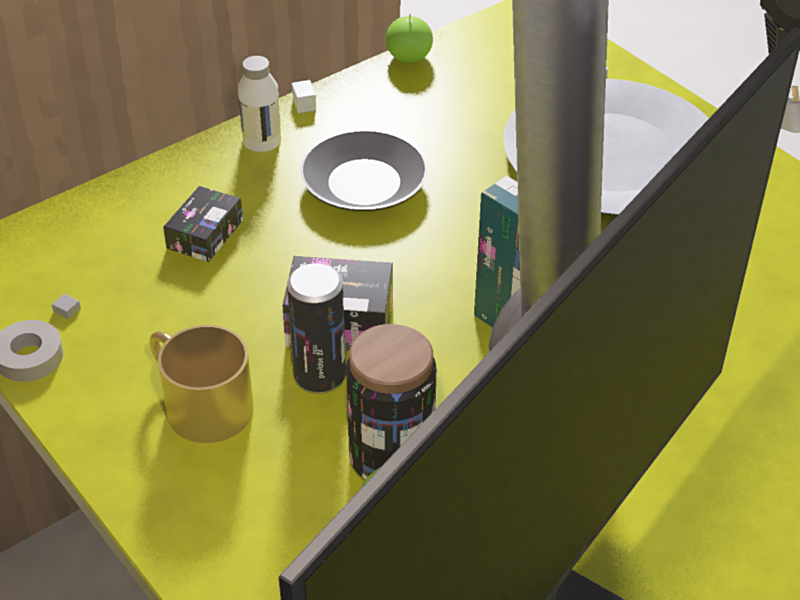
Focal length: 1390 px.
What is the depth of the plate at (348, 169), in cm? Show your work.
Real size: about 14.7 cm
Opposite edges: (300, 169), (427, 169)
Size in the image = 427 - 300 = 127 px
Distance from the camera = focal length * real size / size in the image = 1390 * 14.7 / 127 = 160.9 cm
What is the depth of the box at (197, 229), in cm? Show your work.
Real size: about 8.6 cm
Opposite edges: (179, 252), (226, 194)
Size in the image = sqrt((226 - 179)^2 + (252 - 194)^2) = 75 px
Distance from the camera = focal length * real size / size in the image = 1390 * 8.6 / 75 = 159.4 cm
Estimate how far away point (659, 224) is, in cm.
89.2
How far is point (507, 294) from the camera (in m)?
1.41
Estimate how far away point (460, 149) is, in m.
1.68
